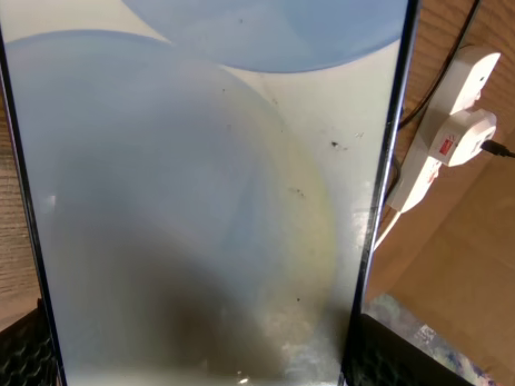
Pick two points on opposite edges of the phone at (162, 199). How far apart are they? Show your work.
Real size: about 7.4 cm
Opposite edges: (23, 199), (382, 199)
Size in pixels = 382 - 23 = 359 px
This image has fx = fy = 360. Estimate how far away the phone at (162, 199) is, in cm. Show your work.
Depth = focal length * real size / size in pixels = 360 * 7.4 / 359 = 7.4 cm
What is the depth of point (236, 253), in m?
0.079
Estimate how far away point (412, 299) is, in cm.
86.0
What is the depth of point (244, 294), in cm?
8.2
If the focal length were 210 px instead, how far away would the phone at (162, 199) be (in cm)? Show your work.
Depth = focal length * real size / size in pixels = 210 * 7.4 / 359 = 4.3 cm
